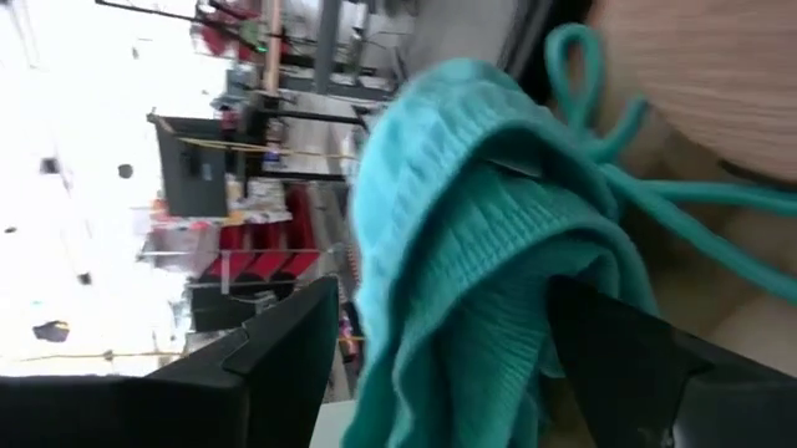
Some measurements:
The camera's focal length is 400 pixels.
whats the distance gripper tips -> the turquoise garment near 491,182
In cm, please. 3.4
